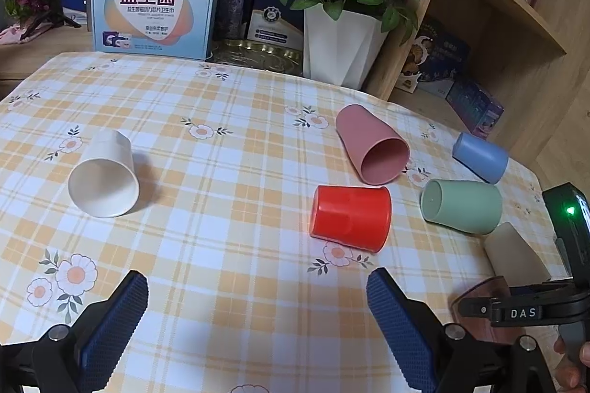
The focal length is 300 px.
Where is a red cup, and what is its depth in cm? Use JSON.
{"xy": [349, 215], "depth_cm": 24.5}
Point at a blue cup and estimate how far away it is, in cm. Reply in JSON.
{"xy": [479, 155], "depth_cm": 41.6}
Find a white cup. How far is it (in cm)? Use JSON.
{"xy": [104, 188], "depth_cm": 24.6}
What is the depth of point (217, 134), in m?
0.363
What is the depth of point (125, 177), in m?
0.249
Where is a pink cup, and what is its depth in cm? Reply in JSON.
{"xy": [367, 129], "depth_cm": 33.2}
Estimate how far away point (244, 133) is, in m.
0.376
